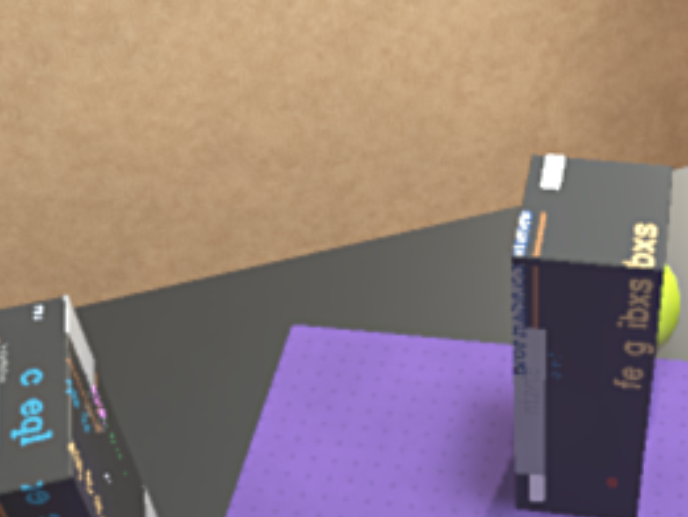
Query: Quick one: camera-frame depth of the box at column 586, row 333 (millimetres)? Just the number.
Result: 522
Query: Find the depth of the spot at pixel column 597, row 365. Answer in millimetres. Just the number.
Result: 535
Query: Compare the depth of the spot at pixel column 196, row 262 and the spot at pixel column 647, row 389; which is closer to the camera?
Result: spot at pixel column 647, row 389
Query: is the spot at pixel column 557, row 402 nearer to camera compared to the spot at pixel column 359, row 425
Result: yes
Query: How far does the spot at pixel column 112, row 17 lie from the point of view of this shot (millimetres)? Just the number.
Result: 931
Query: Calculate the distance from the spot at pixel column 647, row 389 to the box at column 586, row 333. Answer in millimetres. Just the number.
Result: 45
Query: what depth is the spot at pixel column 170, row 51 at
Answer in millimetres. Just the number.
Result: 961
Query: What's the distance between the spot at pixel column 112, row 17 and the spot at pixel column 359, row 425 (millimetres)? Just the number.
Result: 411
